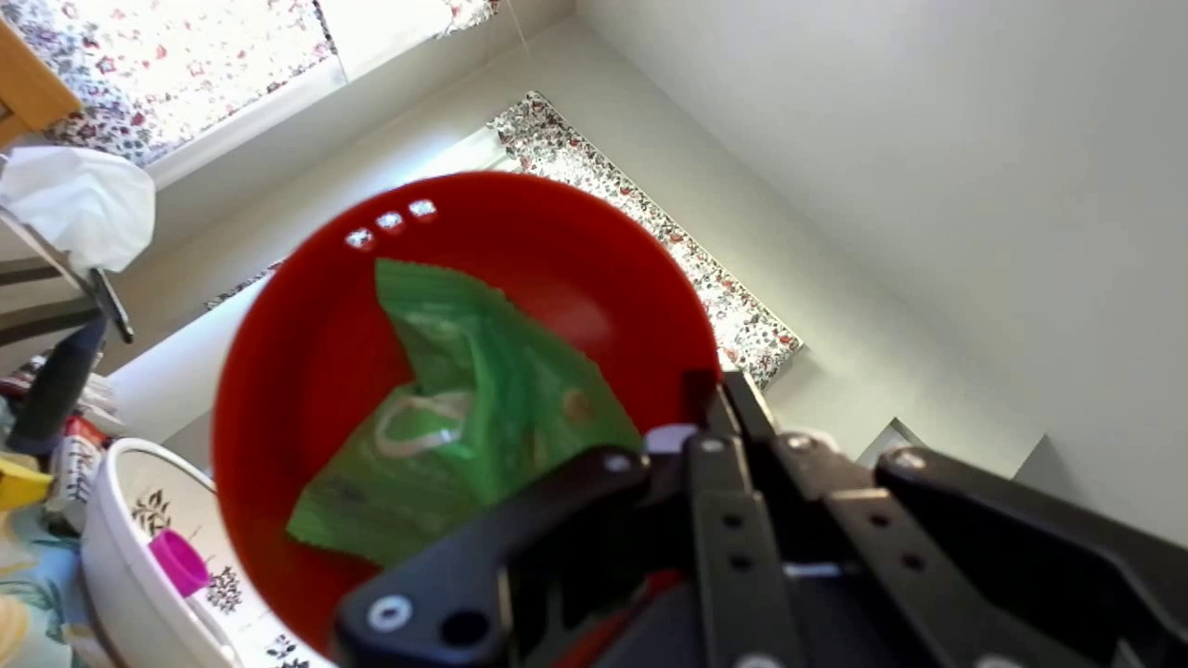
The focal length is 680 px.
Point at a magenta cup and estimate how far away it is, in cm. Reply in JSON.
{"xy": [179, 559], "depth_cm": 57.1}
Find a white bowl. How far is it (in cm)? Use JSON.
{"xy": [150, 493], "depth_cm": 60.6}
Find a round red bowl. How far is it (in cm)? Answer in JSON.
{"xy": [517, 230], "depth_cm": 19.0}
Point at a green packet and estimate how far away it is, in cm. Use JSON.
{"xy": [377, 488], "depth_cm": 16.5}
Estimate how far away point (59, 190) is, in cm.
47.4
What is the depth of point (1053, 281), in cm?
188.9
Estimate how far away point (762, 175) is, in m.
2.448
